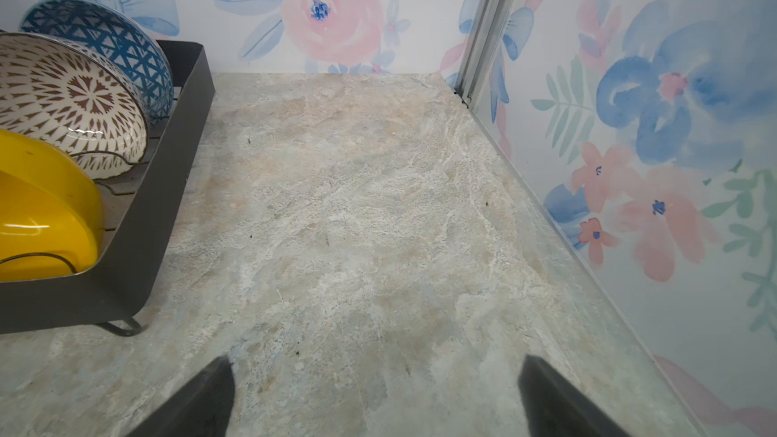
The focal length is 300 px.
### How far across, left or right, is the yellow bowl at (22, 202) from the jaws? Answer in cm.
23.9 to the left

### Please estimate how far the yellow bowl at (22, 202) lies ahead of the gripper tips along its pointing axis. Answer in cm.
12.3

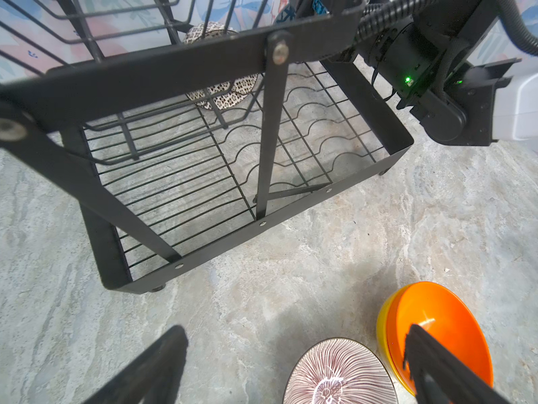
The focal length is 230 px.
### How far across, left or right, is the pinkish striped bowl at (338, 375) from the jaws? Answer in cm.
4.9 to the right

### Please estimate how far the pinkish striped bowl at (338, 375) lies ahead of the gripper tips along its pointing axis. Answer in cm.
8.6

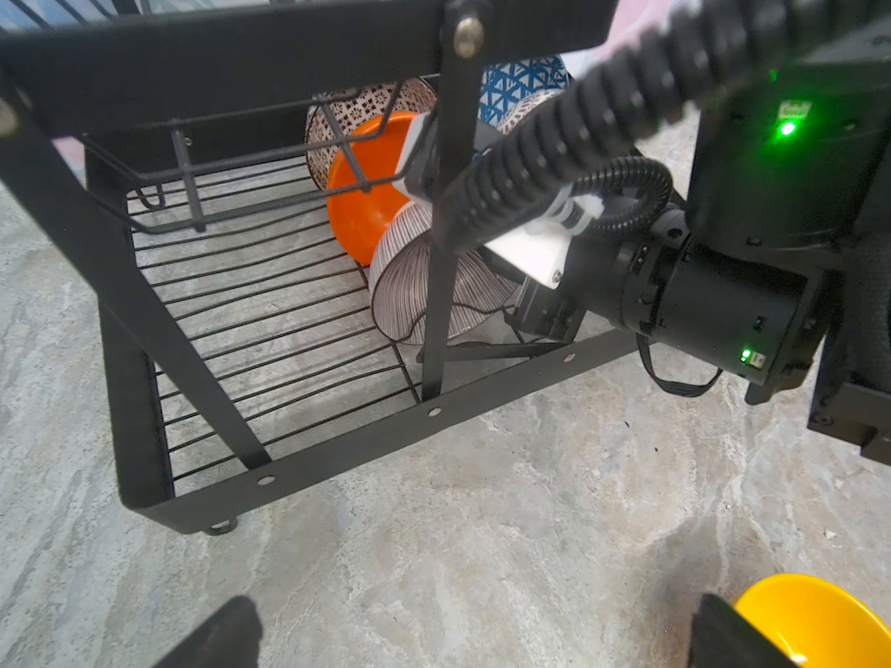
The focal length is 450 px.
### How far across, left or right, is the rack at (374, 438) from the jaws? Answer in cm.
5.6 to the left

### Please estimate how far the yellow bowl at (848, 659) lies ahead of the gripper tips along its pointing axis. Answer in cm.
8.7

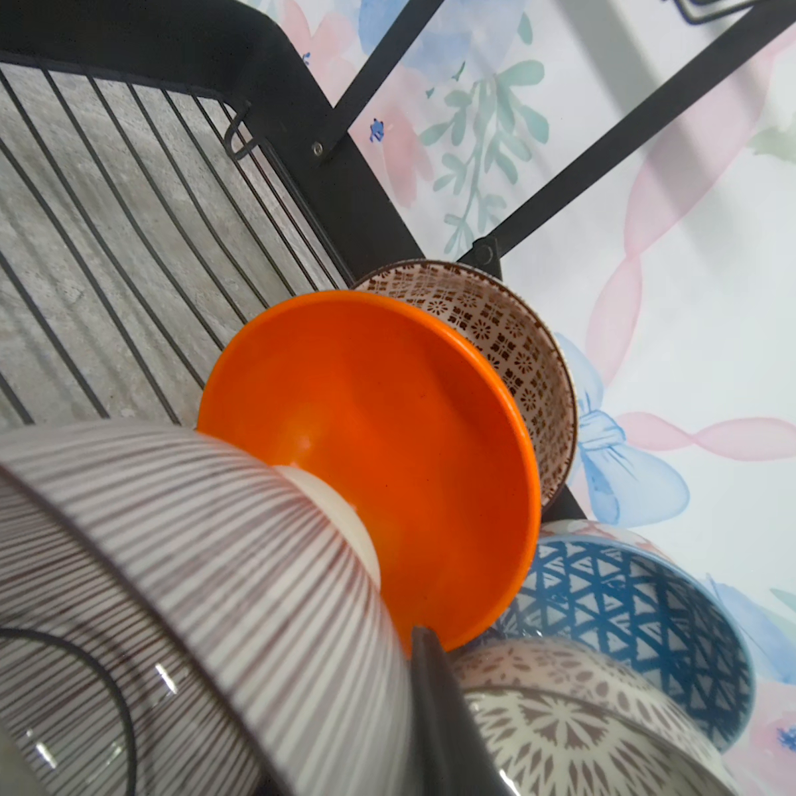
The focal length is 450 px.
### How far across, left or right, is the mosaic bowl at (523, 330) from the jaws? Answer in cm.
5.2 to the right

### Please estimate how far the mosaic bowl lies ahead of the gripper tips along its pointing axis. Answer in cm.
8.7

